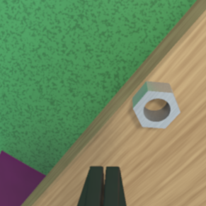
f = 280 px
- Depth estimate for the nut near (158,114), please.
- Somewhere near 7.1 in.
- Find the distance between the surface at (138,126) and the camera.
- 7.6 in or so.
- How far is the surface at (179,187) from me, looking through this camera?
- The depth is 8.7 in.
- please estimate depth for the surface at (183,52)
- The surface at (183,52) sits about 6.5 in away.
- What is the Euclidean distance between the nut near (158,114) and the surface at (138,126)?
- Best guess: 0.8 in.
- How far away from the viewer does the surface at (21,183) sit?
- It's 51.5 in away.
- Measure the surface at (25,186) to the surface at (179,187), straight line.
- Roughly 47.9 in in a straight line.
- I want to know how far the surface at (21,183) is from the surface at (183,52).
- About 51.1 in.
